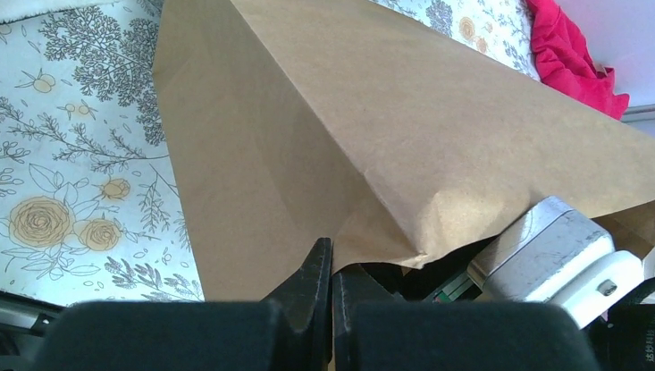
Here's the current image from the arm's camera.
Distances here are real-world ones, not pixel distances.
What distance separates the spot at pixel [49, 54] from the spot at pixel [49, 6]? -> That's roughly 35 mm.
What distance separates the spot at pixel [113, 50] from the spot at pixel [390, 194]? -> That's roughly 309 mm.
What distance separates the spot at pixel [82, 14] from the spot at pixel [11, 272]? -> That's roughly 206 mm.
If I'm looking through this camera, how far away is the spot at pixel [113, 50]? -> Looks like 324 mm.
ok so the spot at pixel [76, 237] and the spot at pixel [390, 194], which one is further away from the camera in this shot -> It would be the spot at pixel [76, 237].
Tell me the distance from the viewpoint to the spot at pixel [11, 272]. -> It's about 288 mm away.
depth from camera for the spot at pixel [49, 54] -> It's 301 mm away.
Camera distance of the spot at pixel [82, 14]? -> It's roughly 312 mm from the lens.
